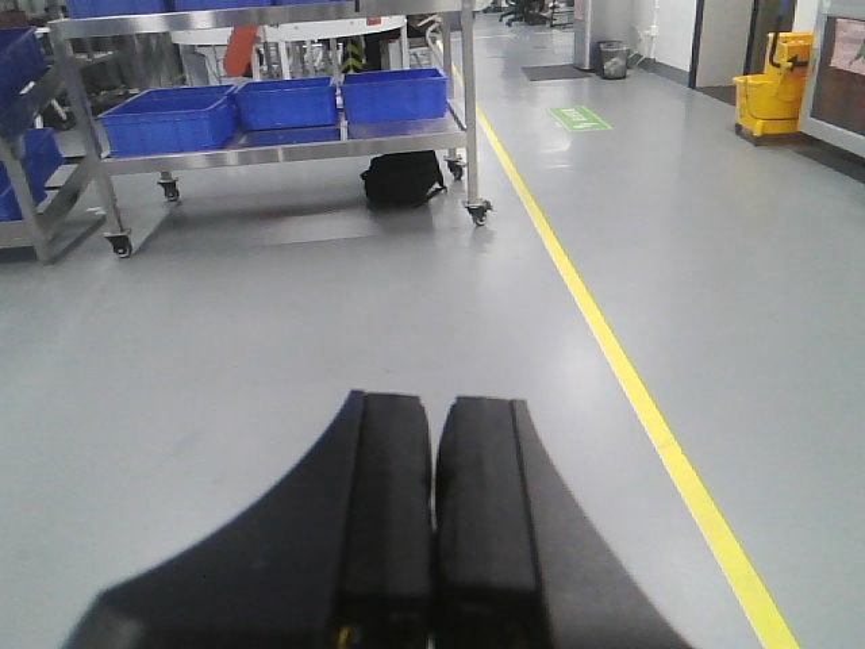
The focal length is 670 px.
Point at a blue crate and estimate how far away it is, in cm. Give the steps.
Pixel: (385, 95)
Edges: (344, 98), (446, 92)
Span in the image = √((446 − 344)² + (98 − 92)²) = 102 px
True span ≈ 43.2 cm
Depth = focal length × true span ÷ span in the image = 670 × 43.2 ÷ 102 = 283.8 cm
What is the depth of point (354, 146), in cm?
253.7
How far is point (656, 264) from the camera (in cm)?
232.9
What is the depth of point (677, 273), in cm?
225.4
